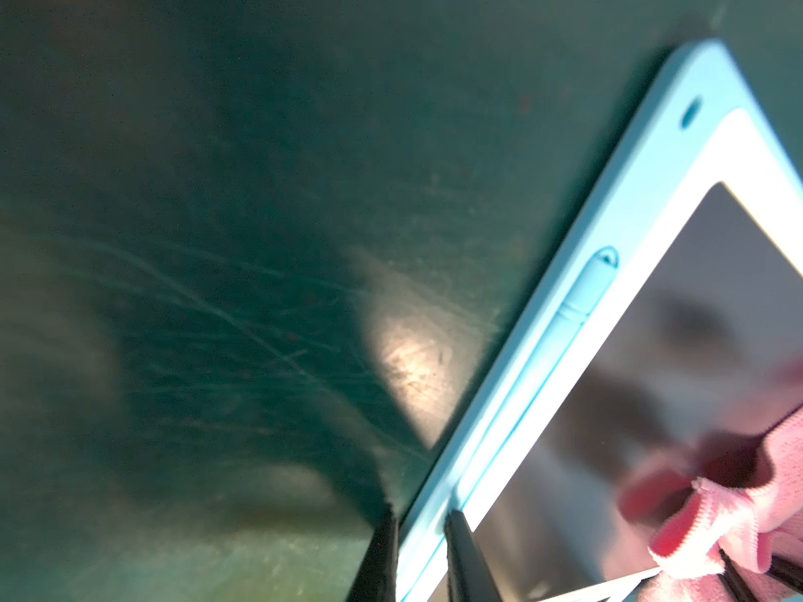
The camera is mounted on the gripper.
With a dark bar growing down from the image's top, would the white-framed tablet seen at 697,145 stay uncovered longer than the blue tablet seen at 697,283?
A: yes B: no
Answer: B
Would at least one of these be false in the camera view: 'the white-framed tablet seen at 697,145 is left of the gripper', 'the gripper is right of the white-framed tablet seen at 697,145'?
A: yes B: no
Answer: A
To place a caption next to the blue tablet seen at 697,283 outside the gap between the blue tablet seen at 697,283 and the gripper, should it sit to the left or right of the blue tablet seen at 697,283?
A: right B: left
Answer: A
